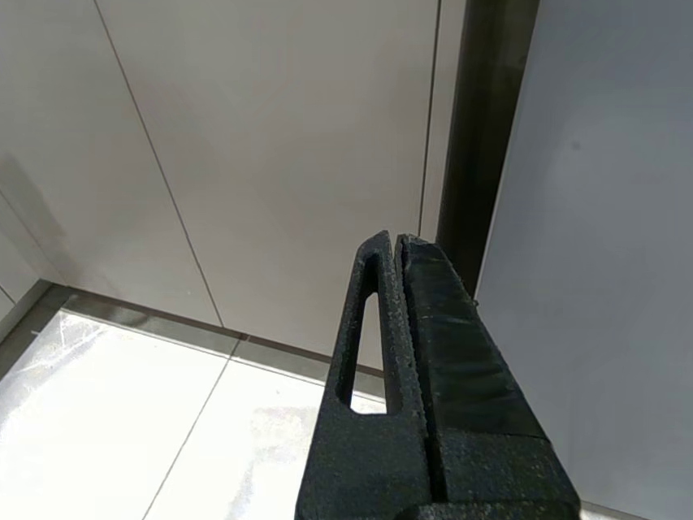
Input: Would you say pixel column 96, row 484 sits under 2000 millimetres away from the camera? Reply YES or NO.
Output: YES
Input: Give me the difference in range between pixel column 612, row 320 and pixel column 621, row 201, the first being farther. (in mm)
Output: 82 millimetres
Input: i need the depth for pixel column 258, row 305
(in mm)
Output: 831 millimetres
